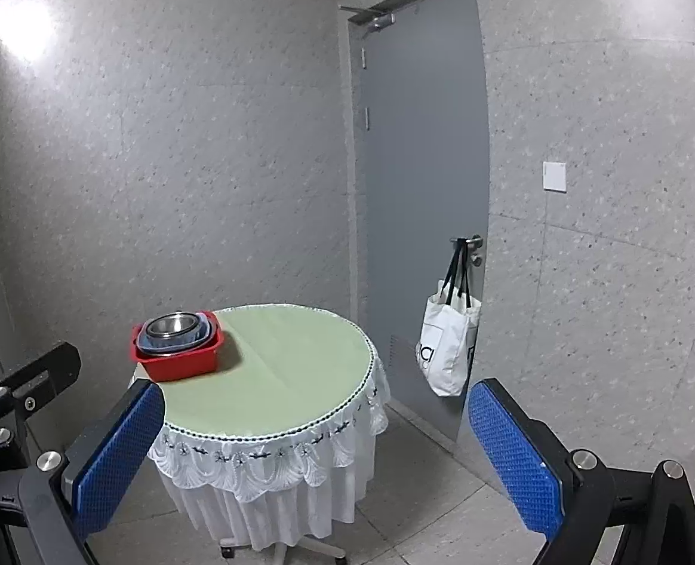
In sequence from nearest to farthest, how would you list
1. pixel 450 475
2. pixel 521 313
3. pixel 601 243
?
pixel 601 243 < pixel 521 313 < pixel 450 475

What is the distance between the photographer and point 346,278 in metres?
2.122

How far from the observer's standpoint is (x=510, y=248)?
122.7 centimetres

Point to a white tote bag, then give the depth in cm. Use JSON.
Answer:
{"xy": [451, 349], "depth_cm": 140.5}

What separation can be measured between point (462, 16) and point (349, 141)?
3.053ft

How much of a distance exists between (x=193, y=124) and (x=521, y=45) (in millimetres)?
1379

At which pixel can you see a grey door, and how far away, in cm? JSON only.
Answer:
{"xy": [421, 193], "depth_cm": 162.0}

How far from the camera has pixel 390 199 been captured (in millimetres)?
1812

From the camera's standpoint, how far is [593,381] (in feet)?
3.266

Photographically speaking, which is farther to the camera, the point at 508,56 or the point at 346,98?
the point at 346,98

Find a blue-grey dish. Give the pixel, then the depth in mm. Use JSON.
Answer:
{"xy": [173, 341], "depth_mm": 780}

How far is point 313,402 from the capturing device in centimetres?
71.0

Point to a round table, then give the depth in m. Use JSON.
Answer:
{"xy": [286, 378], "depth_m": 0.789}

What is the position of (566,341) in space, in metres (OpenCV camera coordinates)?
(0.739, 0.196, 1.075)

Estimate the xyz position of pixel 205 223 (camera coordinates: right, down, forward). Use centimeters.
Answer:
(-65.1, -27.3, 160.3)

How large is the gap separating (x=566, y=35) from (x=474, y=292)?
104.2cm

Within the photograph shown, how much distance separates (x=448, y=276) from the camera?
1.483 metres

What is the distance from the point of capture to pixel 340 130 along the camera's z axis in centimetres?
186.0

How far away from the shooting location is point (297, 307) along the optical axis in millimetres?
1166

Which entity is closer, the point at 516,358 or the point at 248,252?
the point at 516,358

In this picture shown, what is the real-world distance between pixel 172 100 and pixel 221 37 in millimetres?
390
